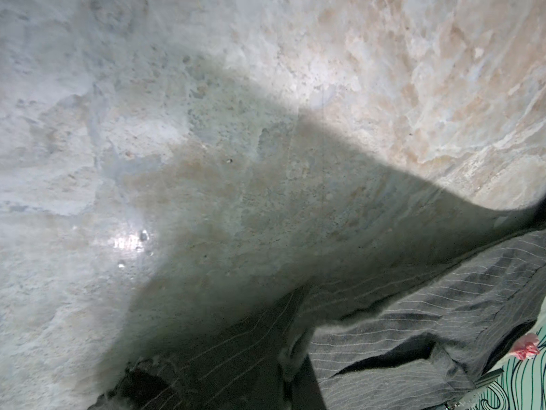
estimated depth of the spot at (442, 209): 19.7 centimeters
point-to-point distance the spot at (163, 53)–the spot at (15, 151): 6.8 centimeters
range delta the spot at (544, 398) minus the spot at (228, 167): 44.9 centimeters
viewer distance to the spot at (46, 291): 12.3 centimeters
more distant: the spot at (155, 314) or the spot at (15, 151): the spot at (155, 314)
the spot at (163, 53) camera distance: 9.5 centimeters
